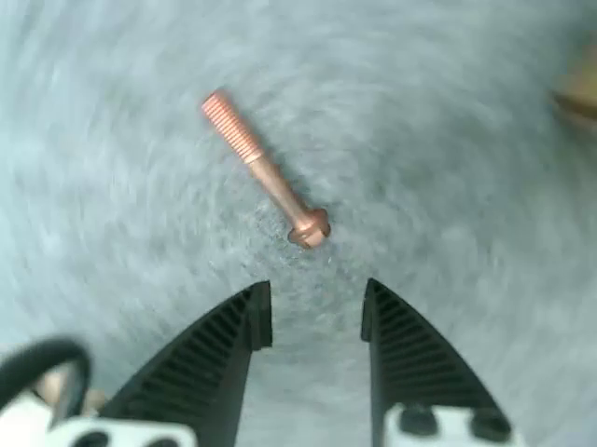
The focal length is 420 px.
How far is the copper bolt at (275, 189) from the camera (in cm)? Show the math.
Real size: about 7.6 cm
Endpoints: (202, 104), (321, 241)
Size in the image = sqrt((321 - 202)^2 + (241 - 104)^2) = 181 px
Depth = focal length * real size / size in the image = 420 * 7.6 / 181 = 17.6 cm
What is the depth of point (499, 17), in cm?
15.3
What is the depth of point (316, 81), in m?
0.16
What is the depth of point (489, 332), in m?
0.22
